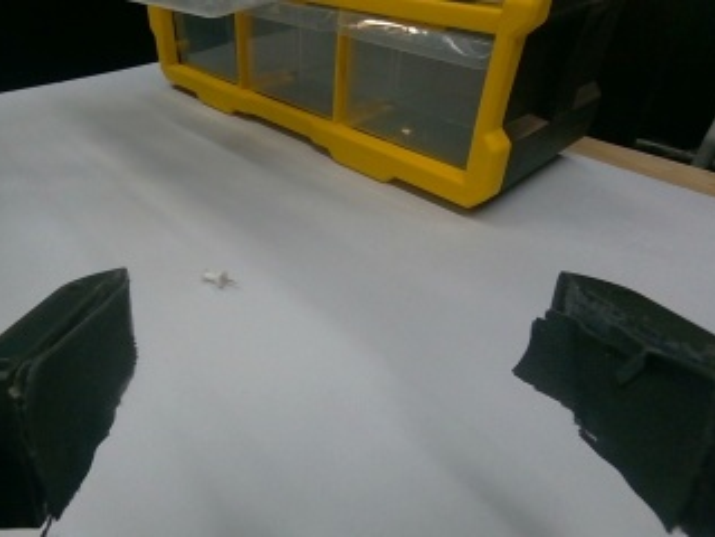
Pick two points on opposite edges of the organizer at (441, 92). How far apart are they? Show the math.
Physical size ≈ 32.9 cm
Opposite edges: (208, 104), (595, 104)
Size in pixels = 595 - 208 = 387 px
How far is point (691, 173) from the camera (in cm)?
37.6
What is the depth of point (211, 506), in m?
0.17
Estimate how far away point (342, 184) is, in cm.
35.2
